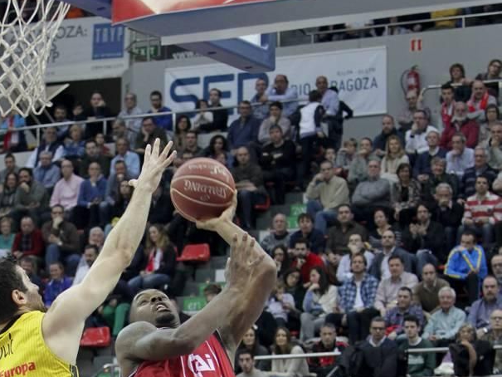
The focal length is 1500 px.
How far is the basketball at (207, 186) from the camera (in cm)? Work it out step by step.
Edge pixels: (169, 190), (236, 190)
Actual size: about 29.6 cm
Size in the image = 236 - 169 = 67 px
Depth = focal length * actual size / size in the image = 1500 * 29.6 / 67 = 662.7 cm
